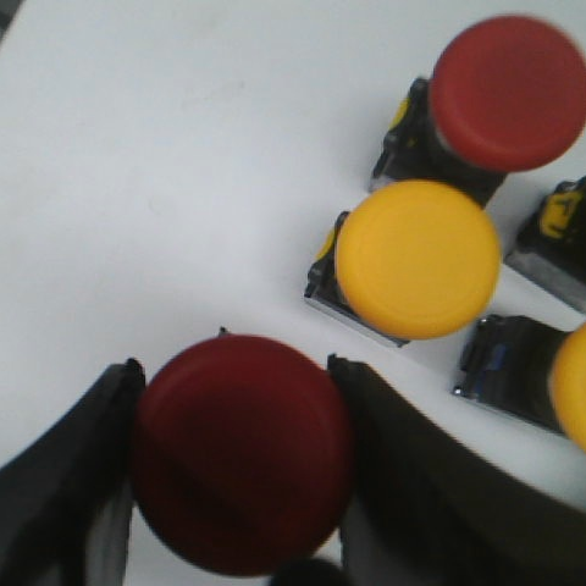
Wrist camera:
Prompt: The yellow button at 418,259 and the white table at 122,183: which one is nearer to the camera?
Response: The yellow button

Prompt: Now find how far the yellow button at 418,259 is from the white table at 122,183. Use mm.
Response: 123 mm

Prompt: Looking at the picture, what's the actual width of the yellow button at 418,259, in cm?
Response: 3.9 cm

